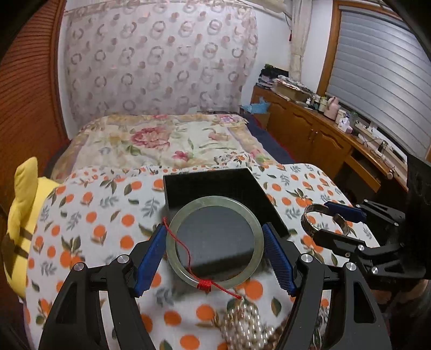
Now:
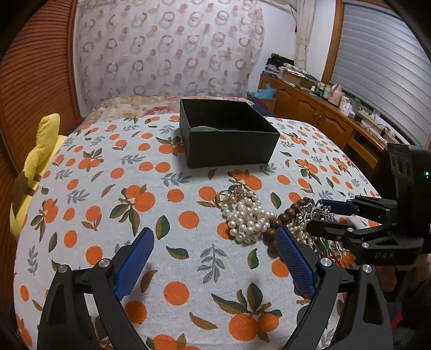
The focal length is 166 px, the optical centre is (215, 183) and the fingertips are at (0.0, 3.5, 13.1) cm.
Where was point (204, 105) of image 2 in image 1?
[191, 177]
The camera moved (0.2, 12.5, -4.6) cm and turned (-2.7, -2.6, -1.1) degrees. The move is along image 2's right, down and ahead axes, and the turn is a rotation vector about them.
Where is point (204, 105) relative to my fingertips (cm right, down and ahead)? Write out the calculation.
Same point in image 1: (191, 177)
Lens distortion: too large to triangulate
Estimated depth ≈ 27.9 cm
Right of the camera ≈ -2.0 cm
Down from the camera ≈ -14.1 cm
From the fingertips = (right, down, depth) − fingertips = (-2.0, -14.1, 27.9) − (0.0, 3.5, 13.1) = (-2.0, -17.6, 14.8) cm
If I closed now, would that point be between the fingertips? no
